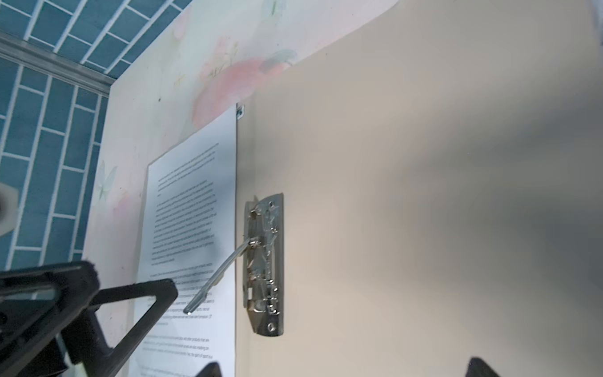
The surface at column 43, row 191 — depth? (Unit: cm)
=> That's 64.6 cm.
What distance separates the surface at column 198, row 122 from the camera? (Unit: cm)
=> Around 38.4 cm.
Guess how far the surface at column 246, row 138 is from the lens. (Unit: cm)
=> Somewhere near 29.8 cm.
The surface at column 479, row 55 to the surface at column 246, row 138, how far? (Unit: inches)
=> That's roughly 8.1 in.
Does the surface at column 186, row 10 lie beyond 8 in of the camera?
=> Yes.
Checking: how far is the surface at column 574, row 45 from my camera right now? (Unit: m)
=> Around 0.127 m.
